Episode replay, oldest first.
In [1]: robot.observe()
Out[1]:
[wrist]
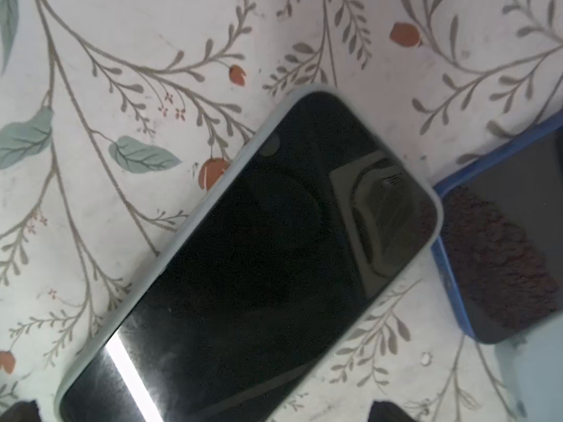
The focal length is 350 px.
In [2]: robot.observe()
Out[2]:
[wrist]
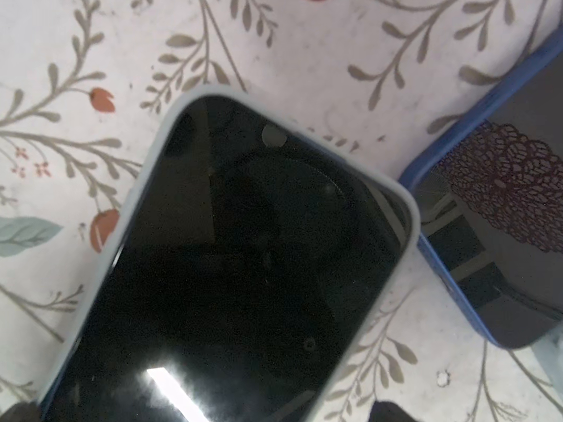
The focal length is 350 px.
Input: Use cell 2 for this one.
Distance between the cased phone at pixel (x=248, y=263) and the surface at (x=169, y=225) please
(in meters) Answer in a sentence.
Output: That's roughly 0.022m.
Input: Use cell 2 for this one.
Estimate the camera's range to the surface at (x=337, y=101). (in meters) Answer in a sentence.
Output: The camera is 0.102m from the surface at (x=337, y=101).
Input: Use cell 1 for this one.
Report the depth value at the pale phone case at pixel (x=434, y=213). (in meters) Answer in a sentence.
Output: The depth is 0.147m.
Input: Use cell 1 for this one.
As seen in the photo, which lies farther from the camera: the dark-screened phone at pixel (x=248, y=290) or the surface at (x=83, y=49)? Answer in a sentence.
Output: The dark-screened phone at pixel (x=248, y=290) is more distant.
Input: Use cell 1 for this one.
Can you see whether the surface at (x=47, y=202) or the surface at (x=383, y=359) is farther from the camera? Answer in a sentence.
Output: The surface at (x=383, y=359) is farther.
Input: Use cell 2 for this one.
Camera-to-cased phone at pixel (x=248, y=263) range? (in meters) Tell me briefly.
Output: Roughly 0.092m.
